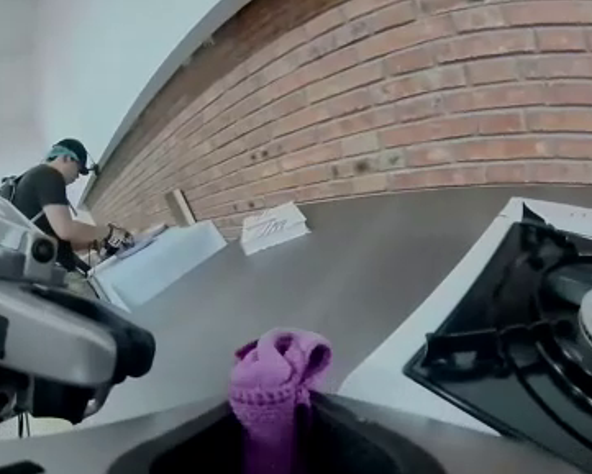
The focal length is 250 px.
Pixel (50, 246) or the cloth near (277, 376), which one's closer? Closer: the cloth near (277, 376)
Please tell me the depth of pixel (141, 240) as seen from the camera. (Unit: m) Looks like 1.341 m.
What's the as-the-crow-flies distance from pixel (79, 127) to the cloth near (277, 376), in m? Just about 2.353 m.
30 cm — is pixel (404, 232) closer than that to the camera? No.
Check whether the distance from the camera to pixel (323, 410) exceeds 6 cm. Yes.
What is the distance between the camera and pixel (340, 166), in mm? Around 762 mm.
